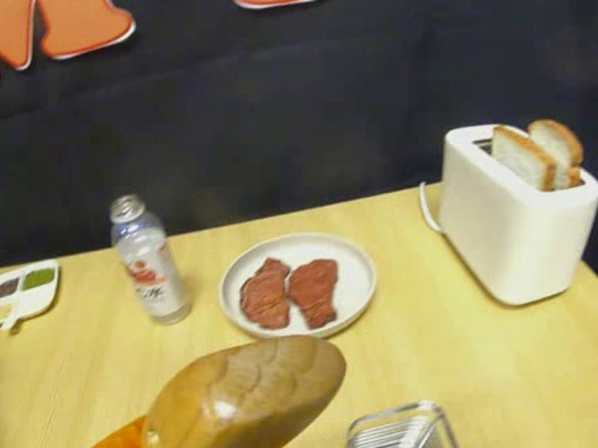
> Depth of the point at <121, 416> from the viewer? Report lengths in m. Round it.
0.40 meters
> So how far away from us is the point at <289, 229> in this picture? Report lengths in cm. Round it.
72 centimeters
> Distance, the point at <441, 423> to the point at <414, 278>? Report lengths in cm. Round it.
28 centimeters
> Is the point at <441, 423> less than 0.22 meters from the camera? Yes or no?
no
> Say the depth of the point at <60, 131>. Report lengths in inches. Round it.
24 inches
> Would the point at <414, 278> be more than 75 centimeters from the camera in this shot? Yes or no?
no
